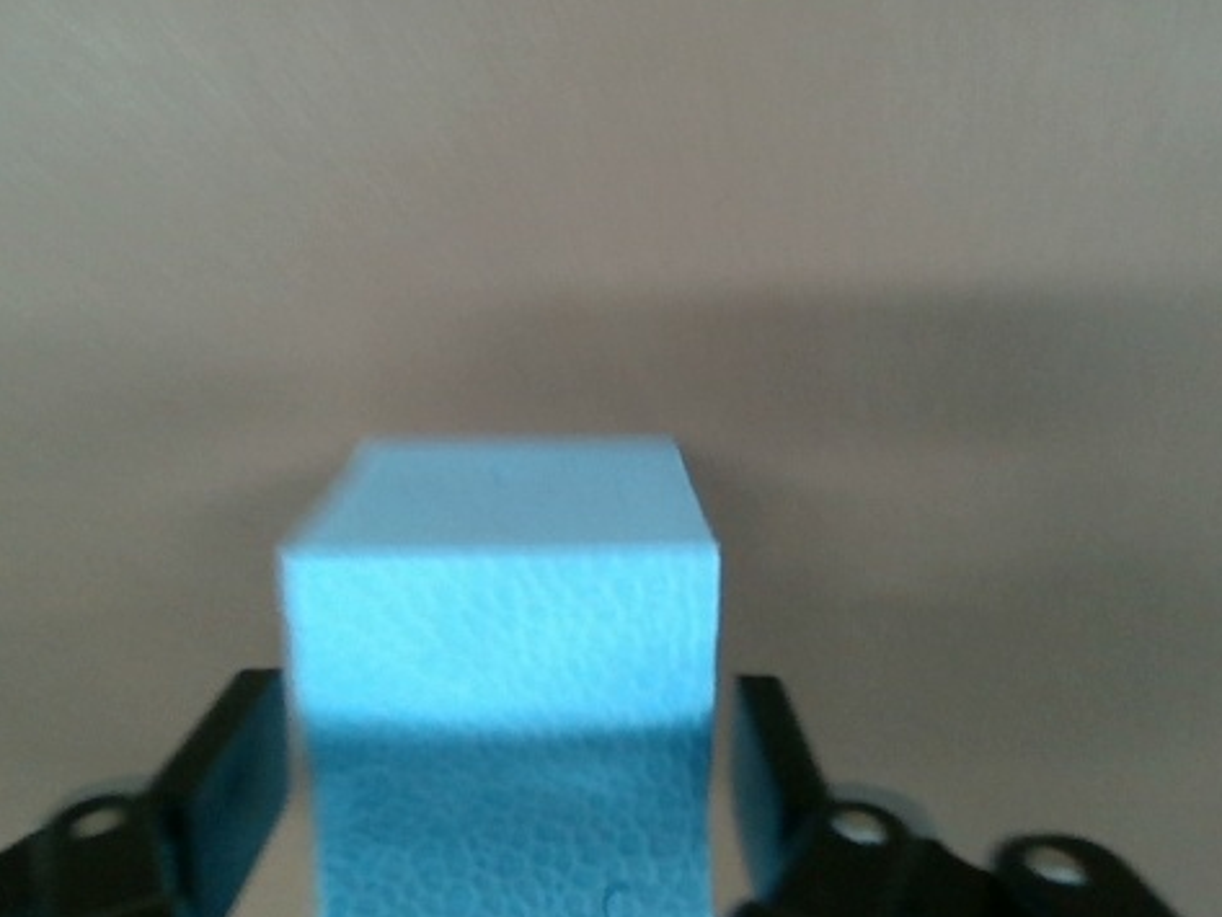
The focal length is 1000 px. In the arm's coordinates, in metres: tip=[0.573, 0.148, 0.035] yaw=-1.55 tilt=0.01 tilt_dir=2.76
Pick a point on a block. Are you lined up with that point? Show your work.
Block: pixel (499, 740)
Going straight down, the gripper lands at: (516, 716)
Error right in the image ~ -0.001 m
Error up in the image ~ 0.010 m (as if seen from straight overhead; perspective puts the point's pixel below the landing spot)
Image right, in the arm's axes = (cos(yaw), sin(yaw)) = (cos(-1.55), sin(-1.55)) = (0.021, -1.000)
Image up, in the arm's axes = (-sin(yaw), cos(yaw)) = (1.000, 0.021)
Move = error right * image right + error up * image up = -0.001 * (0.021, -1.000) + 0.010 * (1.000, 0.021) = (0.010, 0.001) m
Goal = tip + move = (0.573, 0.148) + (0.010, 0.001) = (0.583, 0.149) m
Distance to move = sqrt(0.010**2 + 0.001**2) = 0.010 m
Lined up (within 0.02 m)? 0.010 < 0.02, so yes
